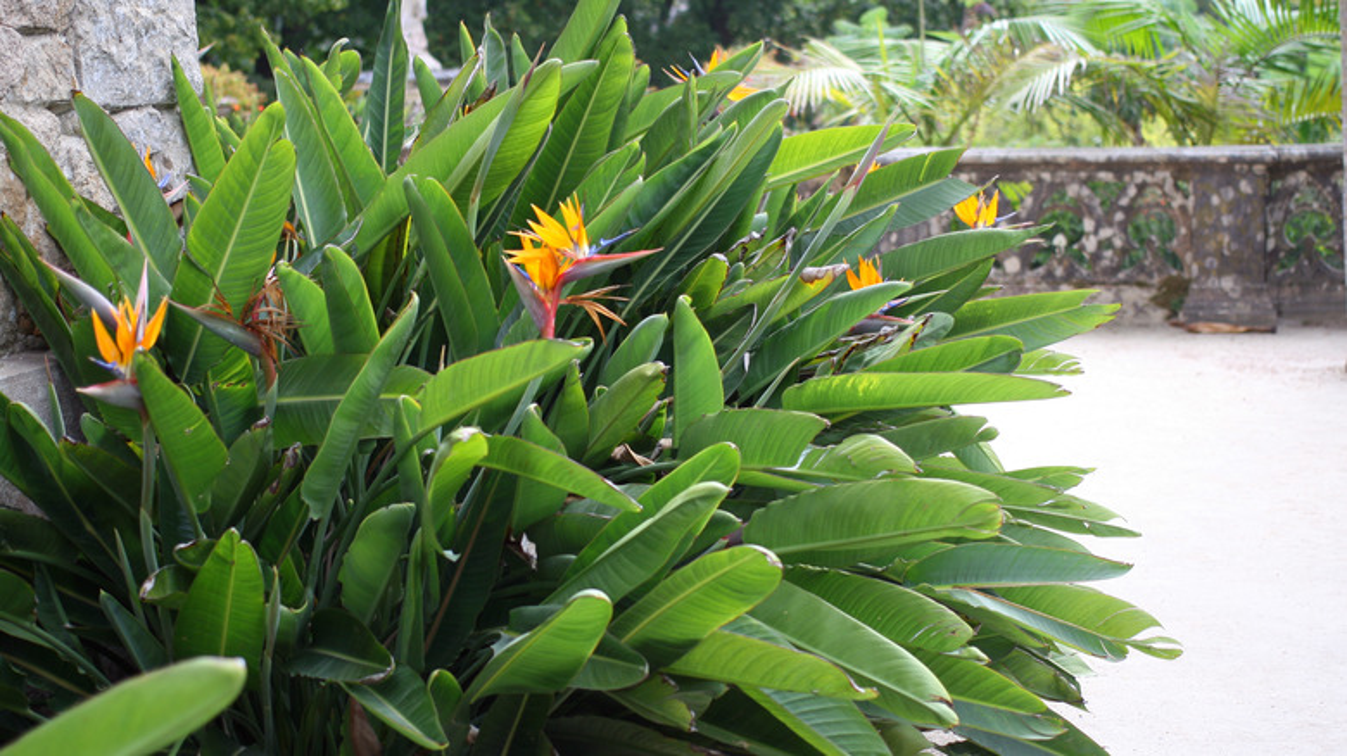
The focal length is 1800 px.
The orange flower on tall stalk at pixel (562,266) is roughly 0.2 m across.
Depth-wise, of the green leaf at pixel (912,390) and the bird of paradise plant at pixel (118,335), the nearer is the bird of paradise plant.
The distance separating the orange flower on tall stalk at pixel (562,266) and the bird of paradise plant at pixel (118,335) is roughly 0.6 m.
